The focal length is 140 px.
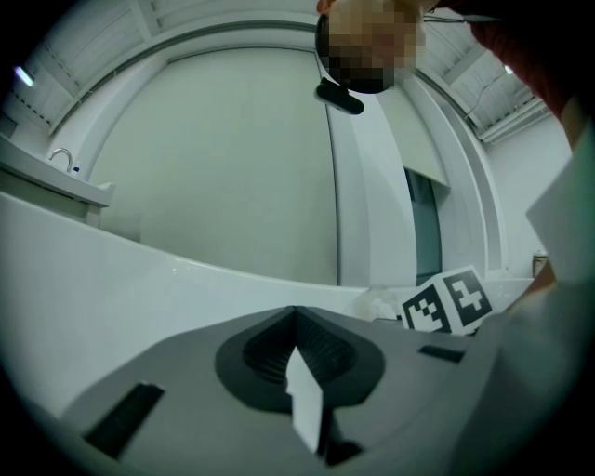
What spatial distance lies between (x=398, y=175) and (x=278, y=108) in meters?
0.63

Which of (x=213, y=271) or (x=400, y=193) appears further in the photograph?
(x=400, y=193)

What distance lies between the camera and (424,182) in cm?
99.4

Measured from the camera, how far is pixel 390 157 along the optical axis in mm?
421

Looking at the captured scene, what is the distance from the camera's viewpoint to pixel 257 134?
498mm

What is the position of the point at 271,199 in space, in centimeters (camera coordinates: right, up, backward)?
(-9.4, 13.4, -47.8)

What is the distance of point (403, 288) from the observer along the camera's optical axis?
13.23 inches

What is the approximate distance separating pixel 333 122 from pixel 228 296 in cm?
80.8

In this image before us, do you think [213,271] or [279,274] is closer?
[213,271]

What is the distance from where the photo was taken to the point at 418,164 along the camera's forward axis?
66.3 centimetres

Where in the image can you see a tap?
(70,157)

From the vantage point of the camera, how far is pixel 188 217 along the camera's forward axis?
39.9cm

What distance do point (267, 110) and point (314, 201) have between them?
0.52 metres

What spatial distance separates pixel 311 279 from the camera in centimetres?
47.4

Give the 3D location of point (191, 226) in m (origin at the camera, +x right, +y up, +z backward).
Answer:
(-0.355, 0.037, -0.400)

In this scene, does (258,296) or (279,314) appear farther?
(258,296)

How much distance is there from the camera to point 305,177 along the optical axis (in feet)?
1.70

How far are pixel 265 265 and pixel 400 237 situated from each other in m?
0.44
